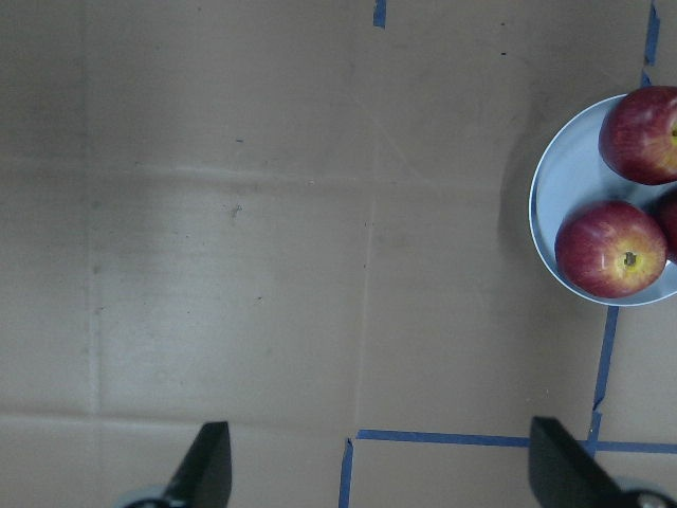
**Question:** left/right + up/down from the gripper's centerline to the plate at (572, 177)
Options: 18.9 cm left; 9.8 cm up | 18.9 cm right; 9.8 cm down | 18.9 cm right; 9.8 cm up | 18.9 cm left; 9.8 cm down
**Answer:** 18.9 cm right; 9.8 cm up

**Question:** Tell me how the hand must move, in its own frame, to be at the apple at (638, 132).
Options: 20.9 cm right; 12.7 cm down; 22.2 cm forward | 20.9 cm right; 12.7 cm up; 22.2 cm forward | 20.9 cm left; 12.7 cm up; 22.2 cm forward | 20.9 cm left; 12.7 cm down; 22.2 cm forward
**Answer:** 20.9 cm right; 12.7 cm up; 22.2 cm forward

**Question:** Approach-axis distance from fingertips to the plate at (572, 177), please.
Options: 5.1 cm | 16.0 cm | 9.1 cm | 28.4 cm
**Answer:** 28.4 cm

